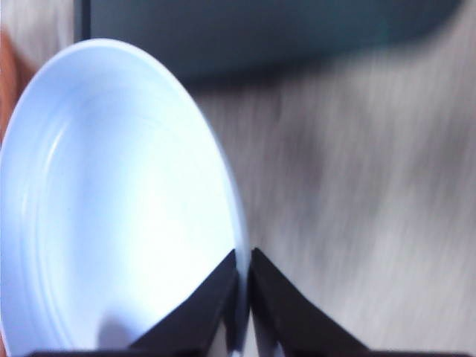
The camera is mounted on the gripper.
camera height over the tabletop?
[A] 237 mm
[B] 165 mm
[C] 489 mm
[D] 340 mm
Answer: [B]
